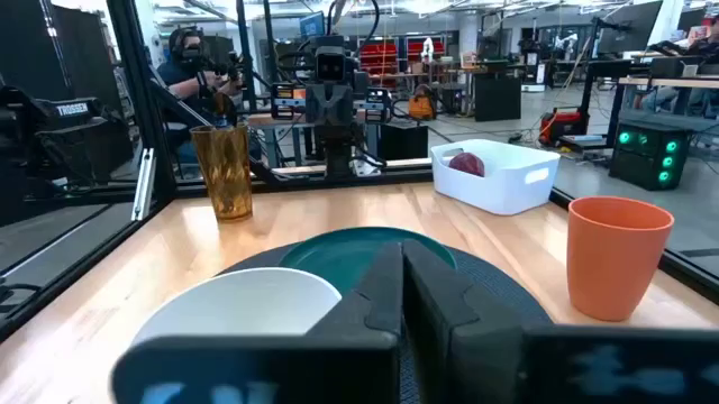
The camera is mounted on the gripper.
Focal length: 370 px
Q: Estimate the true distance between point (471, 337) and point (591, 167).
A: 423.6 centimetres.
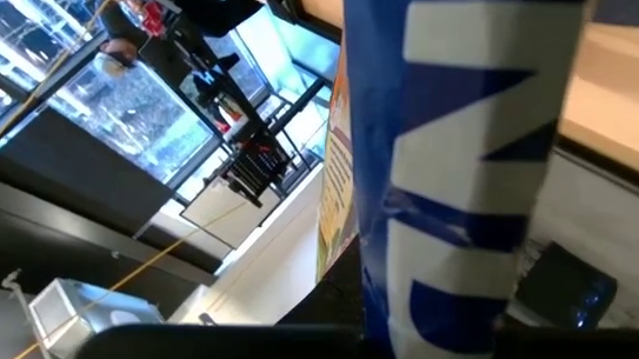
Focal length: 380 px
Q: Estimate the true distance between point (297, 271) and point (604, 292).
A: 323.5 centimetres.
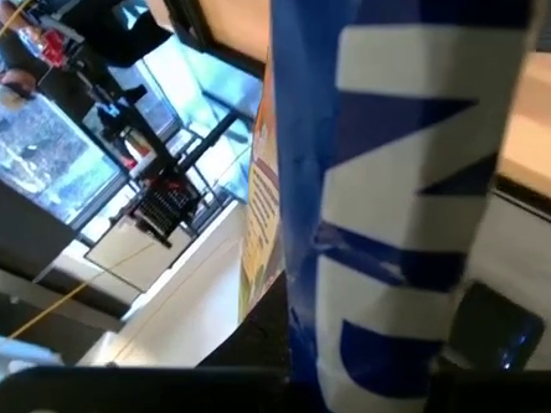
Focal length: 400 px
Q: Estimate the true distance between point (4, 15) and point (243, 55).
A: 202.2 centimetres.
